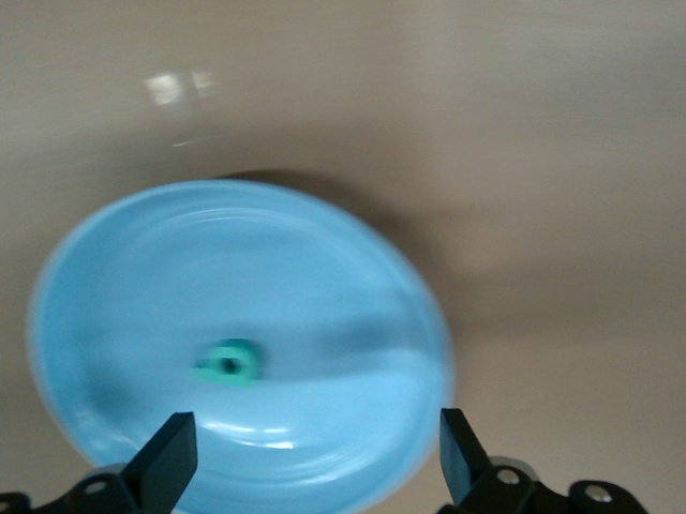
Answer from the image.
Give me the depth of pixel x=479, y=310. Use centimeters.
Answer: 20.7 cm
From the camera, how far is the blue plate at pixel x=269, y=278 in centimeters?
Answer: 20.0 cm
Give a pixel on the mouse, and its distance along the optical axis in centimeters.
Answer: can't see any mouse
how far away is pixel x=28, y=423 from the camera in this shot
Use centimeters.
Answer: 24.7 cm
